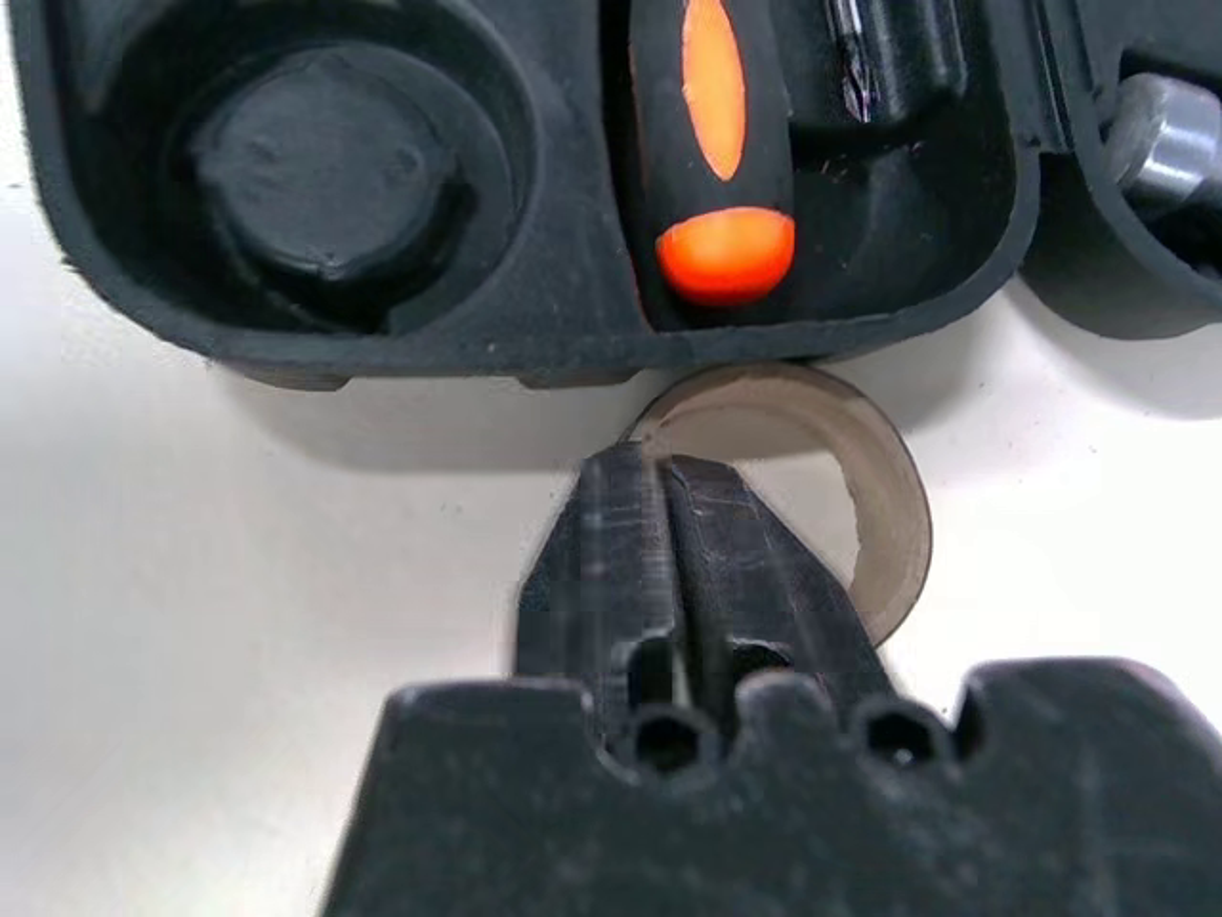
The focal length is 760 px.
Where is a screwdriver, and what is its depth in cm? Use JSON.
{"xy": [707, 71], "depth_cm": 12.3}
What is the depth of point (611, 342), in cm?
11.2
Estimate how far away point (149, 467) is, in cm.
12.0
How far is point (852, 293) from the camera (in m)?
0.139
